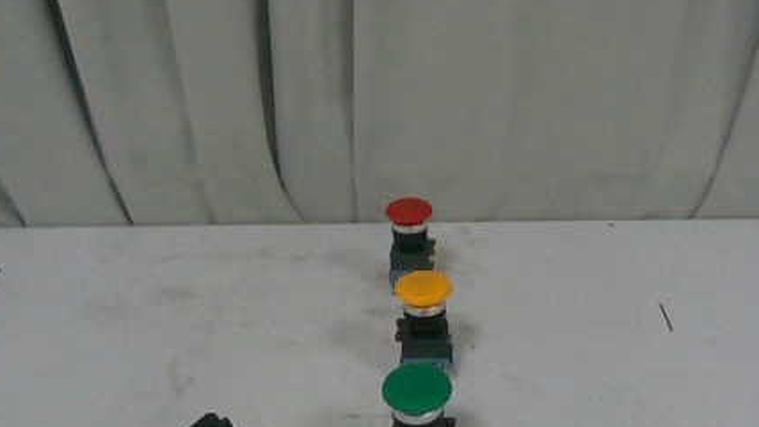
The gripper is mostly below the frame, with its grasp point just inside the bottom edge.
(1) Robot, how far are your fingertips from the yellow cap?
A) 0.153 metres
B) 0.236 metres
C) 0.099 metres
D) 0.364 metres
Solution: D
